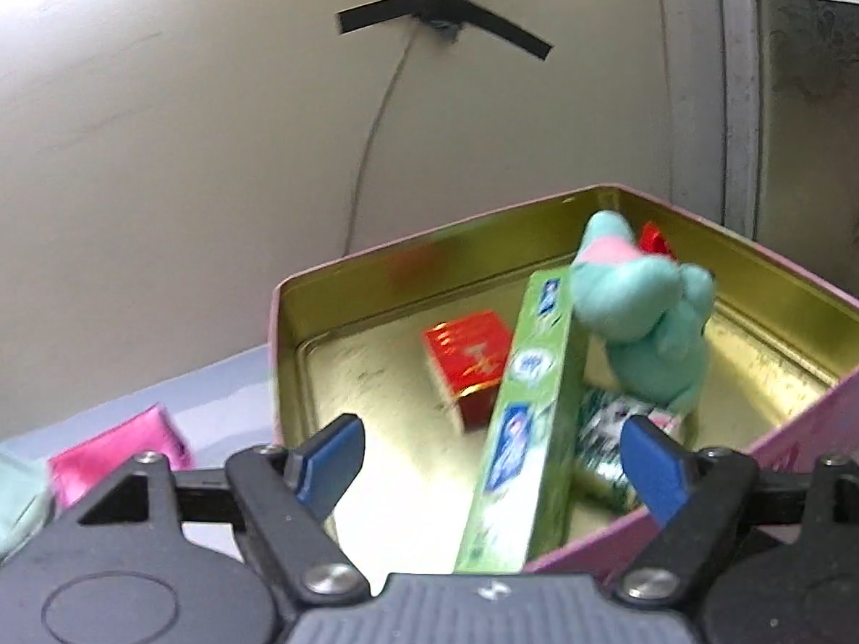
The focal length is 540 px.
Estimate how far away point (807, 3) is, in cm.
35.2
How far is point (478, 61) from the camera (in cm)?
41.9
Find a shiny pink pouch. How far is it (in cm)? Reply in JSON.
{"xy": [75, 471], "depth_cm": 24.3}
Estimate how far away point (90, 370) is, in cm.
38.7
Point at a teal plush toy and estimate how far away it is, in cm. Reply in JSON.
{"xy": [650, 304], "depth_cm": 22.5}
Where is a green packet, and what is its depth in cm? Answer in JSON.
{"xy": [517, 520], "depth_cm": 18.1}
